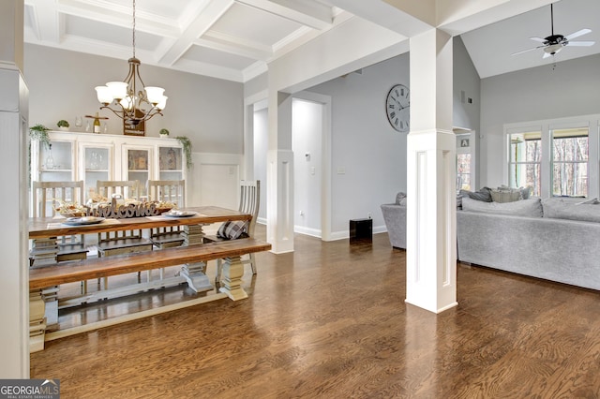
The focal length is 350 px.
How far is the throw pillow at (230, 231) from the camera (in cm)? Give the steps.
Endpoints: (217, 231), (247, 230)
Real size ~ 29.5 cm
Apparent size = sqrt((247 - 217)**2 + (231 - 230)**2) = 30 px
Distance = focal length * real size / apparent size = 350 * 29.5 / 30 = 344.2 cm
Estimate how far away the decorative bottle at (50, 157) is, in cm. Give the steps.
Endpoints: (49, 143), (50, 169)
Real size ~ 29.7 cm
Apparent size = sqrt((50 - 49)**2 + (169 - 143)**2) = 26 px
Distance = focal length * real size / apparent size = 350 * 29.7 / 26 = 399.8 cm
